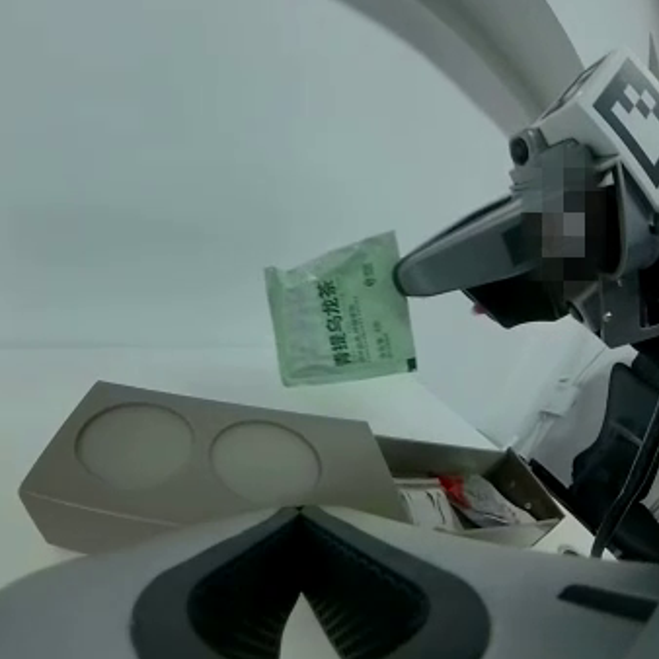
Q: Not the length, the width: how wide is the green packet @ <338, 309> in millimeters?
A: 85 mm
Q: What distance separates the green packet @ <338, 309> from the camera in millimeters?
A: 176 mm
